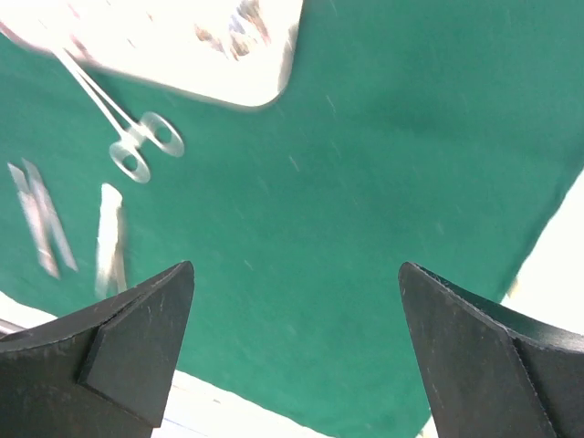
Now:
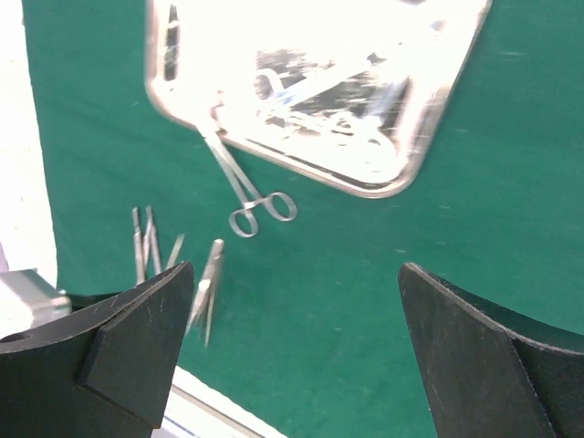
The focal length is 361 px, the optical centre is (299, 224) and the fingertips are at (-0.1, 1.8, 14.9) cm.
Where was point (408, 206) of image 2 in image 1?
[292, 113]
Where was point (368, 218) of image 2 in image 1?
[256, 134]
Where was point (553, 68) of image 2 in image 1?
out of view
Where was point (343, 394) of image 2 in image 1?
[271, 337]
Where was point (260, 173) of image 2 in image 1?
[131, 96]
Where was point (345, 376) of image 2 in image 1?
[269, 318]
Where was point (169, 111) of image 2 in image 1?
[21, 38]
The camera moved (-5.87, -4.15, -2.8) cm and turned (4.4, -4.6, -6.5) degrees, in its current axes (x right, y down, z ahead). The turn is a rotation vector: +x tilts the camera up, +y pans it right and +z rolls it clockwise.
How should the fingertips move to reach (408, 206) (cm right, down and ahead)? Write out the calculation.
Same point in image 1: (292, 113)
Lens distortion: small
Corrected for the turn = (292, 113) rotated by (-4.4, 4.6, 6.5) degrees = (332, 144)
Disparity in x = 332 - 408 = -76 px
Pixels from centre = 332 - 299 = 33 px
Depth = (focal length * move right - pixels from centre * move ahead) / disparity = (361 * (-5.87) - 33 * (-2.8)) / (-76) = (-2119.07 - (-92.4)) / (-76) = -2026.67 / (-76) = 26.7 cm
Right of the camera = (x - centre x) * depth / focal length = (408 - 299) * 26.7 / 361 = 8.1 cm
Down from the camera = (y - centre y) * depth / focal length = (206 - 224) * 26.7 / 361 = -1.3 cm
From the fingertips = (right, down, depth) - fingertips = (8.1, -1.3, 26.7) - (-0.1, 1.8, 14.9) = (8.2, -3.1, 11.8) cm
Would closing now pinch that exact spot? no
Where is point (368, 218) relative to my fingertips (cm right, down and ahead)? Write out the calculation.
Same point in image 1: (256, 134)
Lens distortion: small
Corrected for the turn = (256, 134) rotated by (-4.4, 4.6, 6.5) degrees = (294, 161)
Disparity in x = 294 - 368 = -74 px
Pixels from centre = 294 - 299 = -5 px
Depth = (focal length * move right - pixels from centre * move ahead) / disparity = (361 * (-5.87) - (-5) * (-2.8)) / (-74) = (-2119.07 - 14) / (-74) = -2133.07 / (-74) = 28.8 cm
Right of the camera = (x - centre x) * depth / focal length = (368 - 299) * 28.8 / 361 = 5.5 cm
Down from the camera = (y - centre y) * depth / focal length = (218 - 224) * 28.8 / 361 = -0.5 cm
From the fingertips = (right, down, depth) - fingertips = (5.5, -0.5, 28.8) - (-0.1, 1.8, 14.9) = (5.6, -2.3, 13.9) cm
Would closing now pinch that exact spot? no
